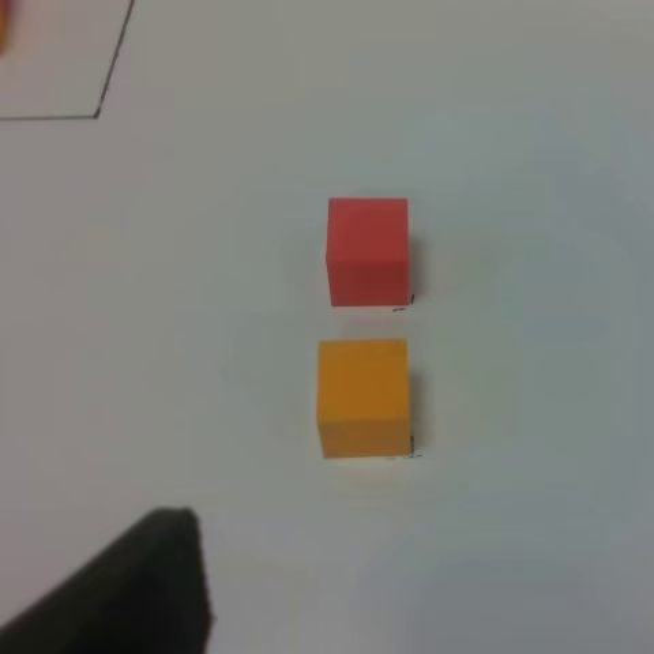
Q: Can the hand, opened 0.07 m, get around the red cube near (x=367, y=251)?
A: yes
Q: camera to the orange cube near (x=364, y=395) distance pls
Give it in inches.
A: 14.4 in
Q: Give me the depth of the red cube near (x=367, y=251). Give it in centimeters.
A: 41.1 cm
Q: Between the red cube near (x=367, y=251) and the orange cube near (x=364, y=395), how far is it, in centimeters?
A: 8.2 cm
